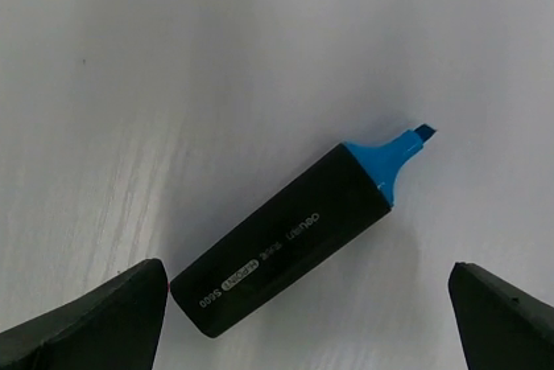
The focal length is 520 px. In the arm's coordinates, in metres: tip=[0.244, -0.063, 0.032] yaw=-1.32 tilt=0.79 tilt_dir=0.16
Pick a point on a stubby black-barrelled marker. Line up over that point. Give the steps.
Stubby black-barrelled marker: at (342, 194)
Going straight down, the gripper lands at: (309, 268)
Offset right in the image ≈ 0.009 m
Offset up in the image ≈ 0.024 m
Image right, in the arm's axes = (cos(yaw), sin(yaw)) = (cos(-1.32), sin(-1.32)) = (0.248, -0.969)
Image up, in the arm's axes = (-sin(yaw), cos(yaw)) = (0.969, 0.248)
Move = offset right * image right + offset up * image up = 0.009 * (0.248, -0.969) + 0.024 * (0.969, 0.248) = (0.025, -0.003) m
Target = tip + move = (0.244, -0.063) + (0.025, -0.003) = (0.269, -0.066) m
Distance to move = sqrt(0.025^2 + (-0.003)^2) = 0.025 m
Lined up already (within 0.02 m)? 0.025 >= 0.02, so no
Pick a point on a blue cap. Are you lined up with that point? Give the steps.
Blue cap: at (384, 160)
Going straight down, the gripper lands at: (309, 268)
Offset right in the image ≈ 0.023 m
Offset up in the image ≈ 0.035 m
Image right, in the arm's axes = (cos(yaw), sin(yaw)) = (cos(-1.32), sin(-1.32)) = (0.248, -0.969)
Image up, in the arm's axes = (-sin(yaw), cos(yaw)) = (0.969, 0.248)
Move = offset right * image right + offset up * image up = 0.023 * (0.248, -0.969) + 0.035 * (0.969, 0.248) = (0.040, -0.014) m
Target = tip + move = (0.244, -0.063) + (0.040, -0.014) = (0.284, -0.077) m
Distance to move = sqrt(0.040^2 + (-0.014)^2) = 0.042 m
Lined up (within 0.02 m)? 0.042 >= 0.02, so no
